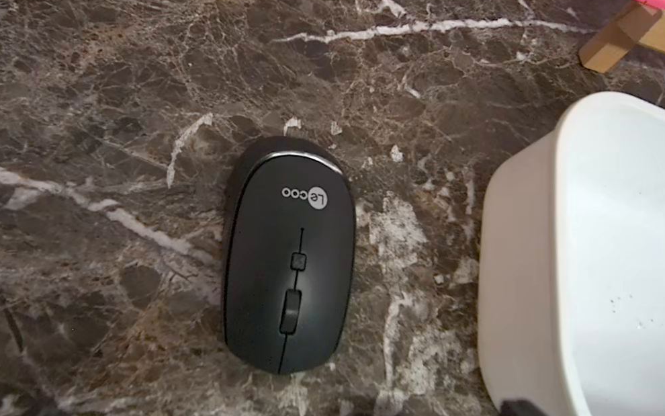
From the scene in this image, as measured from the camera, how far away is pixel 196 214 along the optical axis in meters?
0.20

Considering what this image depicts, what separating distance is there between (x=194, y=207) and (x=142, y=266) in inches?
1.31

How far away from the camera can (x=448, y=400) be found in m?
0.23

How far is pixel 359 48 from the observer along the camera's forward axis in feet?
0.86

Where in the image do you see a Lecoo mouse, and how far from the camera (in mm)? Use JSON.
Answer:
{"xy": [288, 253], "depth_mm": 187}

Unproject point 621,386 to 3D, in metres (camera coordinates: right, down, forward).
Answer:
(0.153, 0.088, 0.272)

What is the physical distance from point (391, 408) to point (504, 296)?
71 mm

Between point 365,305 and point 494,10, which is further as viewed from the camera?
point 494,10

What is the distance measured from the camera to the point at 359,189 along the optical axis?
24.0 centimetres

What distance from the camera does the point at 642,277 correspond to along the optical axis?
29.9cm

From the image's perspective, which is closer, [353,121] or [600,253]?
[353,121]

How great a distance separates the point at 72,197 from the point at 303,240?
0.10 m

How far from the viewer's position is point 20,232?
0.569 feet

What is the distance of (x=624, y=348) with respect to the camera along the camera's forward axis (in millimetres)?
280

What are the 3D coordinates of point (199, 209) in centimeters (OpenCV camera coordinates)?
(-6.3, 0.0, 20.5)

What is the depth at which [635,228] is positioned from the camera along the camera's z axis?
306 millimetres

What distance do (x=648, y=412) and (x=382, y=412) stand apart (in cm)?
15.8

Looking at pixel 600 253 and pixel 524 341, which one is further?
pixel 600 253
